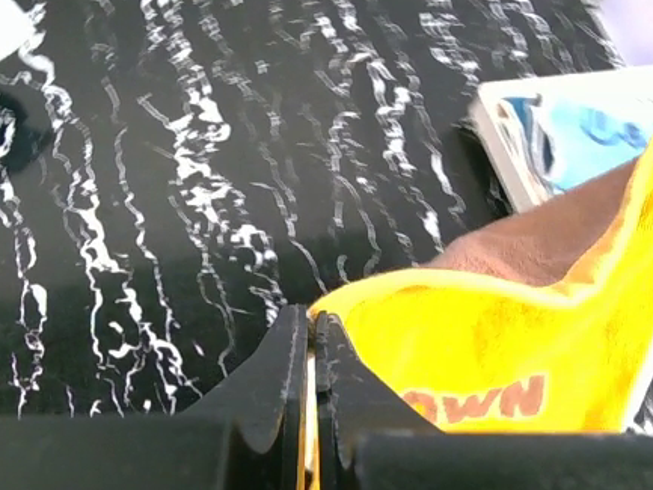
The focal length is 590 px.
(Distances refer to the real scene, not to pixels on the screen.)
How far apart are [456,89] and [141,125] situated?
0.36m

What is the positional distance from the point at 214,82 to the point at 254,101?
44 millimetres

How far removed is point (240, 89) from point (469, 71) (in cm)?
28.7

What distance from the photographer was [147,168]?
0.54 m

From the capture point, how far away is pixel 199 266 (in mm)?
517

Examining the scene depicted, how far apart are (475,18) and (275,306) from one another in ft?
1.56

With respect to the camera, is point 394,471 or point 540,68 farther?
point 540,68

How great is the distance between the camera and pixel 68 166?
519 millimetres

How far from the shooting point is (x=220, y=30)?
2.061ft

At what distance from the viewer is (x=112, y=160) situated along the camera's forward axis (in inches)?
21.00

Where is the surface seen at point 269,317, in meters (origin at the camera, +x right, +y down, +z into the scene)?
(-0.050, 0.064, 0.516)

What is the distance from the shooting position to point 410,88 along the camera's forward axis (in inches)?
26.46

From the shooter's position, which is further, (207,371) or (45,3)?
(45,3)

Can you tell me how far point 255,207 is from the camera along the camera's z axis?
1.824ft

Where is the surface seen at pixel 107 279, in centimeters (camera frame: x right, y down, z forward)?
(-18.3, 2.9, 49.0)

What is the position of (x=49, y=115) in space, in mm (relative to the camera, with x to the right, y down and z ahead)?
(-254, -119, 533)

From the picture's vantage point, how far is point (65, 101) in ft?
1.78

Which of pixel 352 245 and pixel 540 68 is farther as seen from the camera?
pixel 540 68

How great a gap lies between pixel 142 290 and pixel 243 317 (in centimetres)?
8.8

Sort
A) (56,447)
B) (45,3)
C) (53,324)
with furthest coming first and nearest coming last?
(45,3) > (53,324) > (56,447)

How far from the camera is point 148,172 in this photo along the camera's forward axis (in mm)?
539

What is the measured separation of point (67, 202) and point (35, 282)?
0.08 metres

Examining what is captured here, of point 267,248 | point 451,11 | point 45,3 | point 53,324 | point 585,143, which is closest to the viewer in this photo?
point 53,324
